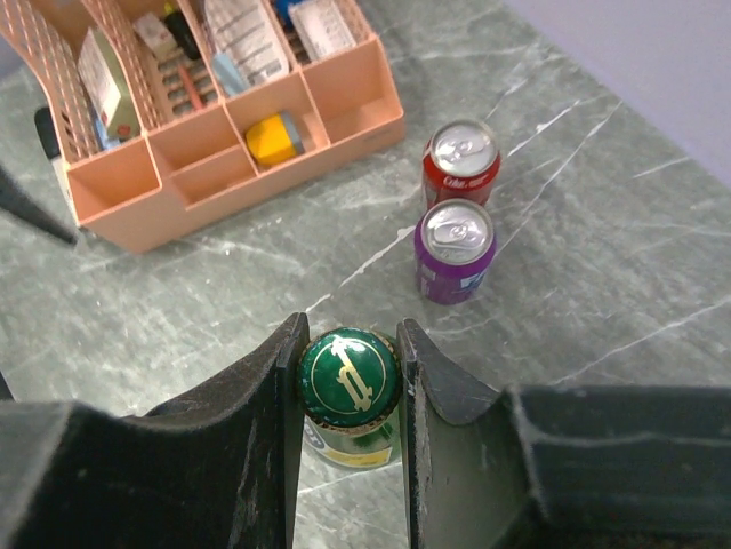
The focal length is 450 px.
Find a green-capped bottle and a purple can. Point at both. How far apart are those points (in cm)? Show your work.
Green-capped bottle: at (348, 366), depth ≈ 11.5 cm
Purple can: at (455, 245), depth ≈ 34.1 cm
Offset across the image ≈ 8.1 cm
Depth offset = 34.1 - 11.5 = 22.6 cm
Distance = √(offset across the image² + depth offset²) = √(8.1² + 22.6²) = 24.0 cm
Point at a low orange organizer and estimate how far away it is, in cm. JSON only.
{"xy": [176, 176], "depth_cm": 44.0}
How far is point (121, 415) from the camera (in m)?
0.44
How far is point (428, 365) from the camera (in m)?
0.10
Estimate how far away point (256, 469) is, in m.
0.08
